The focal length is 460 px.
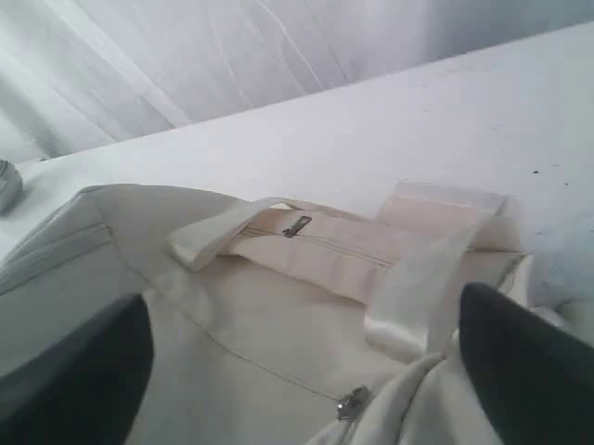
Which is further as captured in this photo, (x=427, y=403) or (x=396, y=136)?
(x=396, y=136)

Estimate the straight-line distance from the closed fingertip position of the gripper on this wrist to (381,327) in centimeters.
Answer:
16.2

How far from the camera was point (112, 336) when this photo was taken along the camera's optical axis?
103 mm

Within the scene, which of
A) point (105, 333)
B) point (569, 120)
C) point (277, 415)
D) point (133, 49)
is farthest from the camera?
point (133, 49)

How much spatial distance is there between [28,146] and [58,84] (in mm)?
318

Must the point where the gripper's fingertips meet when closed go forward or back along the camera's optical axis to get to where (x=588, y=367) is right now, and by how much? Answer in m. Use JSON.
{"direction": "back", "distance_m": 0.043}

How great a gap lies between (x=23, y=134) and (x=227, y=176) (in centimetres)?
85.9

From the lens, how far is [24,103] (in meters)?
1.108

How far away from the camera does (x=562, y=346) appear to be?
0.085m

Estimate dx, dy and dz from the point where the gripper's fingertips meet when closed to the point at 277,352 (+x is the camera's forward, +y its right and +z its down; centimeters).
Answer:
(21.3, -1.4, 7.5)

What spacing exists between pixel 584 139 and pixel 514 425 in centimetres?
38.9

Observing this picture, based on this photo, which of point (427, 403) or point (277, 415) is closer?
point (427, 403)

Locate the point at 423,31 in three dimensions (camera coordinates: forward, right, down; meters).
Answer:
(0.630, 0.175, -0.236)

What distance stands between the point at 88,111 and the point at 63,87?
73mm

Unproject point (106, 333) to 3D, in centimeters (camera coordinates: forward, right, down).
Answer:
(10.0, -4.1, 2.8)

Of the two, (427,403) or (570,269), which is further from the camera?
(570,269)

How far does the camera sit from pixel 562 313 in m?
0.332

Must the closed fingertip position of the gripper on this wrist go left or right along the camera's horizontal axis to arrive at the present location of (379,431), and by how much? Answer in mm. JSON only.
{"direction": "right", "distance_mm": 34}

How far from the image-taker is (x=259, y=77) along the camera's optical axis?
818 millimetres

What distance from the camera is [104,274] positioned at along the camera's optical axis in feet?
1.235

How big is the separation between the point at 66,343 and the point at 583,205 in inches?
15.60

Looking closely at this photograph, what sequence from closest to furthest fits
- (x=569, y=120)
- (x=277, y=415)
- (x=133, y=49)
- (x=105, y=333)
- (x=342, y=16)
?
(x=105, y=333)
(x=277, y=415)
(x=569, y=120)
(x=342, y=16)
(x=133, y=49)

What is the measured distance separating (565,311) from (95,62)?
0.922m

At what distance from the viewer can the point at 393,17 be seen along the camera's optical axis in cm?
63.2

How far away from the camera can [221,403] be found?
322 millimetres

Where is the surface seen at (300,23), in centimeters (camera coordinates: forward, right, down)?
(70.0, 0.7, -27.3)

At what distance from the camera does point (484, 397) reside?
0.112m
